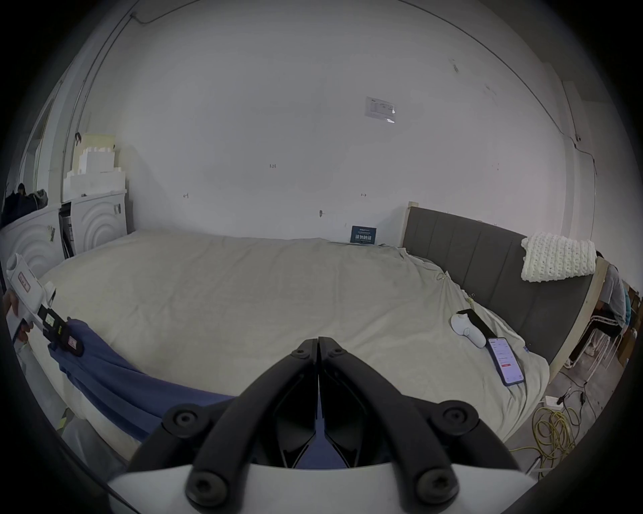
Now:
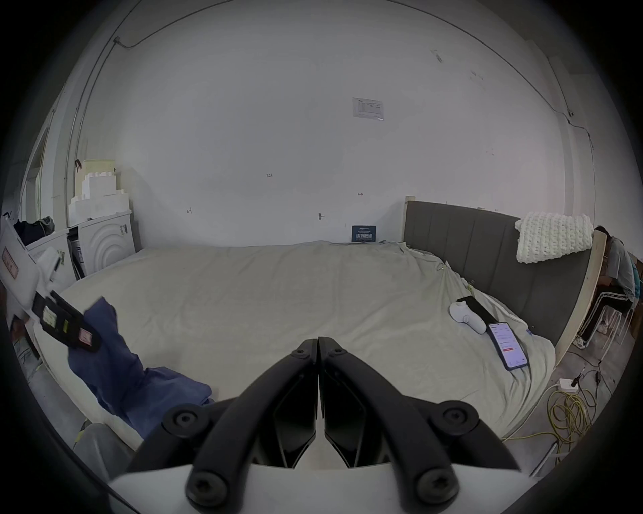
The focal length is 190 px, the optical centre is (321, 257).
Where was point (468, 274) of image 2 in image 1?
[468, 286]
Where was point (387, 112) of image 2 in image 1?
[400, 115]
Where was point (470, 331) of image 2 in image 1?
[470, 345]
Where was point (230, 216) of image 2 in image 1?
[228, 204]
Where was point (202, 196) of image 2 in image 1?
[201, 181]
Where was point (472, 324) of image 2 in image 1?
[472, 337]
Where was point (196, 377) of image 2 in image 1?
[184, 379]
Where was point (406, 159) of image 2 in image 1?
[413, 164]
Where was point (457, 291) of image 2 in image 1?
[457, 303]
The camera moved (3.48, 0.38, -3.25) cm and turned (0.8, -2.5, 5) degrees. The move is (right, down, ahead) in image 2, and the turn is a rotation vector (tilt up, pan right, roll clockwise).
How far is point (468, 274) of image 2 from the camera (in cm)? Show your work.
Same point in image 1: (468, 286)
Lens distortion: too large to triangulate
Depth by eye ≈ 60.4 cm
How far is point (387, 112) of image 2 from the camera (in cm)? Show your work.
Same point in image 1: (400, 115)
Lens distortion: too large to triangulate
Depth by eye ≈ 104.4 cm
